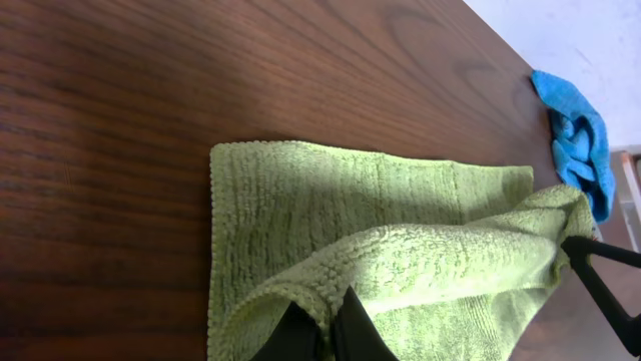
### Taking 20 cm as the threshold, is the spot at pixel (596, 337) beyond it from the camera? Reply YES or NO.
YES

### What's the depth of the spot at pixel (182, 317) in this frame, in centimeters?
10.6

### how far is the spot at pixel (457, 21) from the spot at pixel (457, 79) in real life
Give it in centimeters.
7.8

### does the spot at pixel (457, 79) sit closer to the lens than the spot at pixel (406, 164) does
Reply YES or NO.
NO

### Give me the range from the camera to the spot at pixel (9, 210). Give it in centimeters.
8.5

